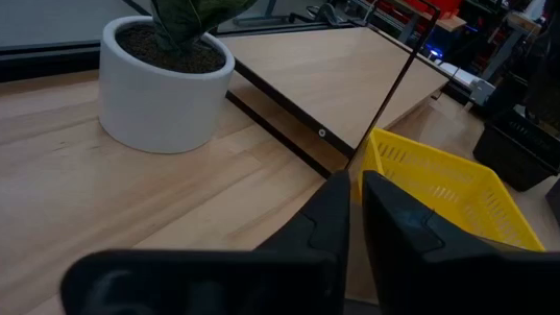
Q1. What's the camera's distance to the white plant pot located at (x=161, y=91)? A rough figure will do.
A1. ~9 inches

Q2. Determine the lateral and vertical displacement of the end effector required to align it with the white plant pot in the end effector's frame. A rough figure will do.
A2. left 5 inches, up 0 inches

